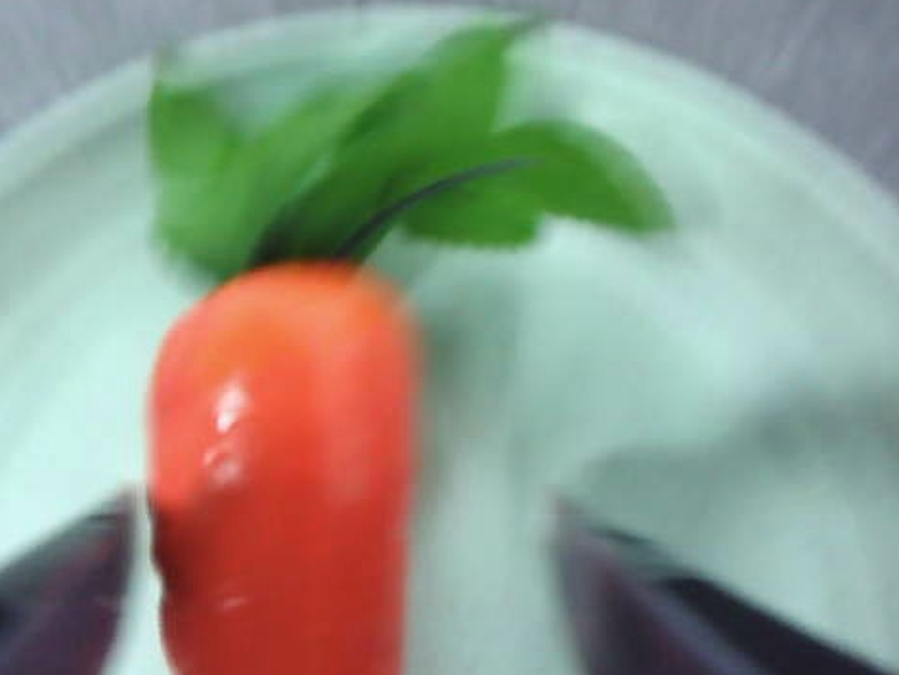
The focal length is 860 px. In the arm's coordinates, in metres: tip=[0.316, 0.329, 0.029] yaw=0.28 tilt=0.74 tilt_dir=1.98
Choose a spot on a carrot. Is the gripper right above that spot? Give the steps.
Carrot: pixel (278, 521)
Spot straight below the gripper: (345, 509)
Gap right in the image ≈ -0.007 m
Gap up in the image ≈ -0.005 m
Image right, in the arm's axes = (cos(yaw), sin(yaw)) = (cos(0.28), sin(0.28)) = (0.961, 0.276)
Image up, in the arm's axes = (-sin(yaw), cos(yaw)) = (-0.276, 0.961)
Move = gap right * image right + gap up * image up = -0.007 * (0.961, 0.276) + (-0.005) * (-0.276, 0.961) = (-0.005, -0.007) m
Target = tip + move = (0.316, 0.329) + (-0.005, -0.007) = (0.311, 0.322) m
Distance to move = sqrt((-0.005)^2 + (-0.007)^2) = 0.009 m
Lined up (within 0.02 m)? 0.009 < 0.02, so yes
